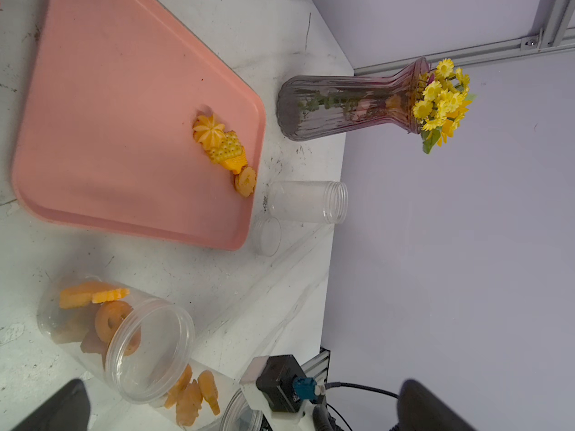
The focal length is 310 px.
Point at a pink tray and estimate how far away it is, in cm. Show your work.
Pixel: (113, 168)
Edges: (124, 233), (162, 6)
Apparent span = √((162 - 124)² + (233 - 6)²) = 230 px
Physical span ≈ 22.2 cm
Depth = focal length · physical span / apparent span = 310 · 22.2 / 230 = 29.9 cm
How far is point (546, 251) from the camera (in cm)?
61.8
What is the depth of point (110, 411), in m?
0.325
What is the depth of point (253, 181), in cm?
46.4
